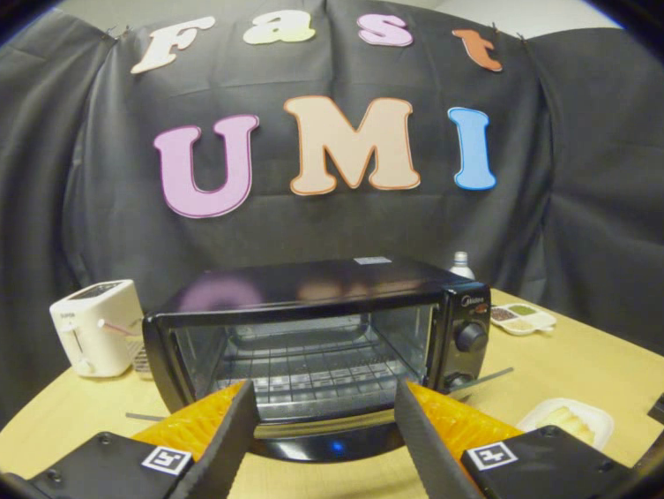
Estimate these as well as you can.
Point (406, 131) is how far from the camera? I need it in centimetres.

71.9 cm

Does the black toaster oven at (324, 351) or point (174, 132) sit farther from the camera?

point (174, 132)

the white toaster at (97, 328) or point (237, 66) nearer to camera

the white toaster at (97, 328)

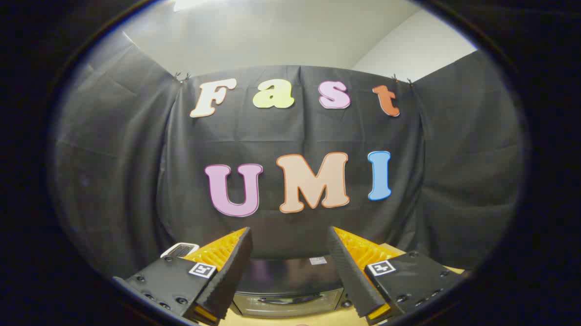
Point (327, 65) is how far from the camera? I need it in centimetres.

203.3 cm

Does point (218, 131) or the small pale sticker at (317, 260) sit farther from the camera?

point (218, 131)

point (212, 128) or point (282, 282) nearer to camera

point (282, 282)

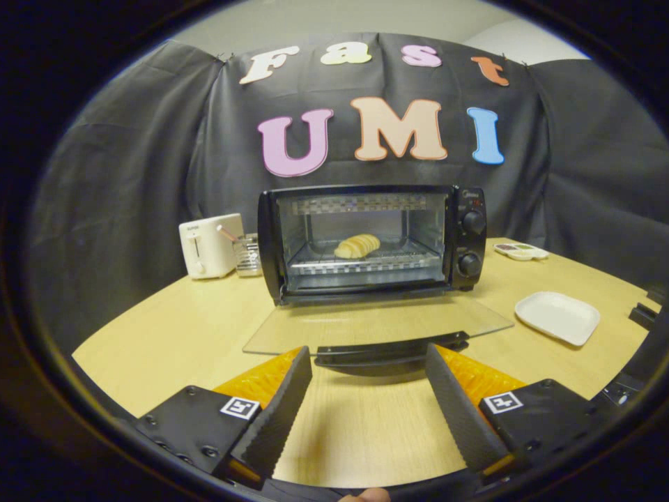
The toaster oven at (371, 240) is how far from the camera? I need it in centimetres.

38.0 cm

Does point (414, 305) or the door handle at (393, 346) sit farther from the camera?

point (414, 305)

point (242, 167) or point (474, 416) nearer to camera

point (474, 416)

